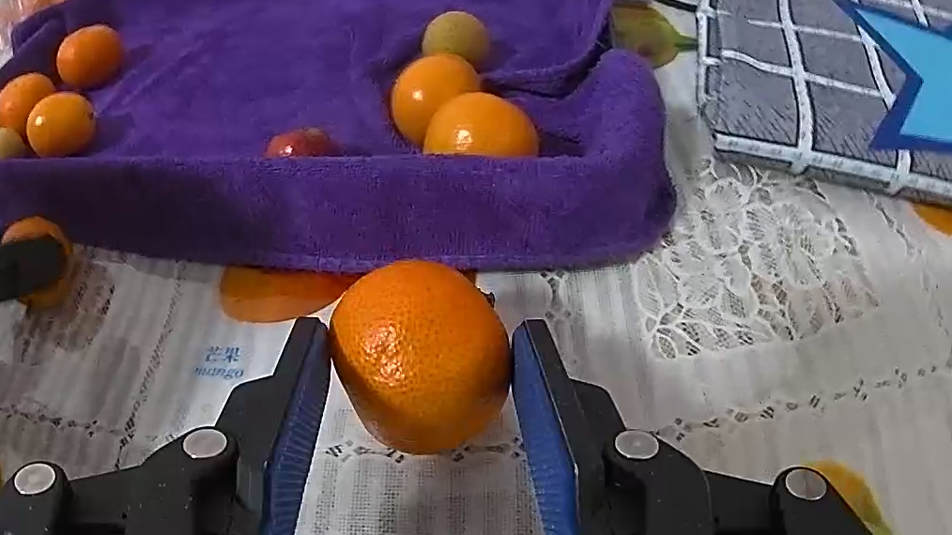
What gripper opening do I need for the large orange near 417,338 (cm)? 3
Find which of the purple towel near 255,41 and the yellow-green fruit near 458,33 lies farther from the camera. purple towel
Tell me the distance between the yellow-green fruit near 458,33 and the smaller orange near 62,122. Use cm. 19
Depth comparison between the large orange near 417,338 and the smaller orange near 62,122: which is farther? smaller orange
